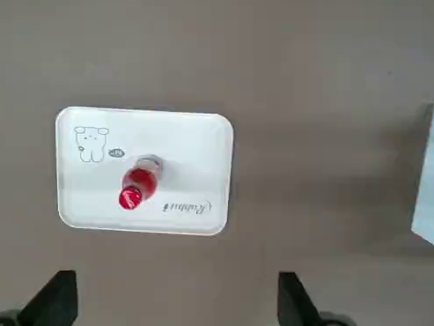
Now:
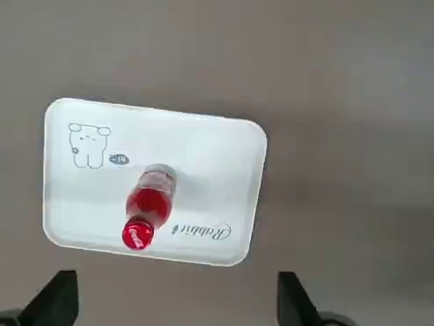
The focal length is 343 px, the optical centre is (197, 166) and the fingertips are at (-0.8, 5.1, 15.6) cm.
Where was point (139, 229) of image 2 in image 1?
[131, 193]
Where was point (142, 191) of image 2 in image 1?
[133, 170]
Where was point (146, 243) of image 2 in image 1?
[137, 204]
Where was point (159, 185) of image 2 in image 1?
[148, 167]
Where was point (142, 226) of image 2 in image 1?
[133, 191]
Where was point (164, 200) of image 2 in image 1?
[151, 177]
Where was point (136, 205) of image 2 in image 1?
[129, 179]
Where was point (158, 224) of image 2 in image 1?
[146, 193]
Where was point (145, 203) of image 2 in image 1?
[135, 176]
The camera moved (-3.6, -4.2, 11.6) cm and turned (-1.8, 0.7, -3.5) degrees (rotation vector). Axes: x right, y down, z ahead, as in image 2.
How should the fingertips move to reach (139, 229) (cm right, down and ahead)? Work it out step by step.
Same point in image 1: (131, 193)
Lens distortion: small
With the camera's turn undone = (131, 193) rotated by (1.8, -0.7, 3.5) degrees = (126, 178)
Shift in y = 178 − 229 = -51 px
Pixels from centre = 178 − 166 = 12 px
Depth = (focal length × move down − pixels from centre × move ahead) ÷ shift = (343 × (-4.2) − 12 × 11.6) ÷ (-51) = (-1440.6 − 139.2) ÷ (-51) = -1579.8 ÷ (-51) = 31.0 cm
Right of the camera = (x − centre x) × depth ÷ focal length = (139 − 197) × 31.0 ÷ 343 = -5.2 cm
Down from the camera = (y − centre y) × depth ÷ focal length = (229 − 166) × 31.0 ÷ 343 = 5.7 cm
From the fingertips = (right, down, depth) − fingertips = (-5.2, 5.7, 31.0) − (-0.8, 5.1, 15.6) = (-4.4, 0.6, 15.4) cm
Would closing now pinch that exact spot? no
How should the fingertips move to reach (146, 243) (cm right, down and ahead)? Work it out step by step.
Same point in image 1: (137, 204)
Lens distortion: small
With the camera's turn undone = (137, 204) rotated by (1.8, -0.7, 3.5) degrees = (131, 189)
Shift in y = 189 − 243 = -54 px
Pixels from centre = 189 − 166 = 23 px
Depth = (focal length × move down − pixels from centre × move ahead) ÷ shift = (343 × (-4.2) − 23 × 11.6) ÷ (-54) = (-1440.6 − 266.8) ÷ (-54) = -1707.4 ÷ (-54) = 31.6 cm
Right of the camera = (x − centre x) × depth ÷ focal length = (146 − 197) × 31.6 ÷ 343 = -4.7 cm
Down from the camera = (y − centre y) × depth ÷ focal length = (243 − 166) × 31.6 ÷ 343 = 7.1 cm
From the fingertips = (right, down, depth) − fingertips = (-4.7, 7.1, 31.6) − (-0.8, 5.1, 15.6) = (-3.9, 2.0, 16.0) cm
Would closing now pinch that exact spot? no
